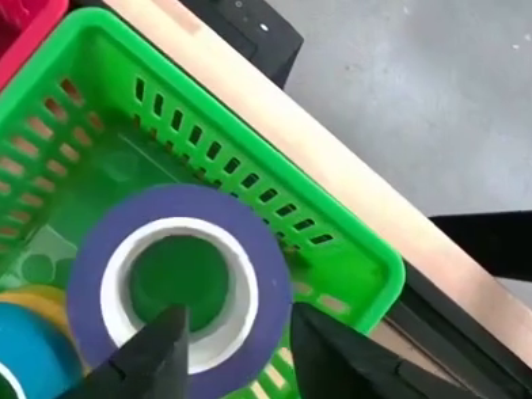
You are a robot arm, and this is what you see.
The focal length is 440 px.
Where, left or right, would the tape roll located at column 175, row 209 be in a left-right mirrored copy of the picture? right
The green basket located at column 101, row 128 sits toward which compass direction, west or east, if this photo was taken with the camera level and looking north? west
